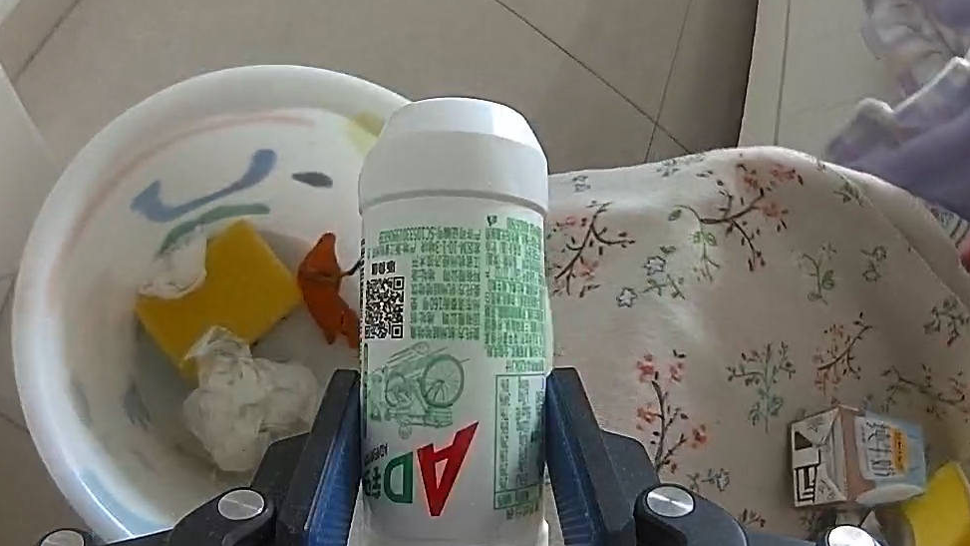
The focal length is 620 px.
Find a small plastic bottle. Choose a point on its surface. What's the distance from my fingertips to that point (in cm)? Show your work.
Where the fingertips would meet: pixel (458, 391), depth ~ 13.1 cm
Small plastic bottle: pixel (452, 345), depth ~ 10.4 cm
Forward = object depth - fingertip depth = 10.4 - 13.1 = -2.7 cm
Right of the fingertips ~ -0.1 cm
Down from the fingertips ~ -1.5 cm
Distance = sqrt(forward**2 + right**2 + down**2) = sqrt((-2.7)**2 + (-0.1)**2 + (-1.5)**2) = 3.1 cm
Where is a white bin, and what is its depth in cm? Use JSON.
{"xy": [77, 246], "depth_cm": 19.3}
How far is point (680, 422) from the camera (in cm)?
24.5
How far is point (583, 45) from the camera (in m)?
0.719
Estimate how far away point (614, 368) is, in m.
0.238
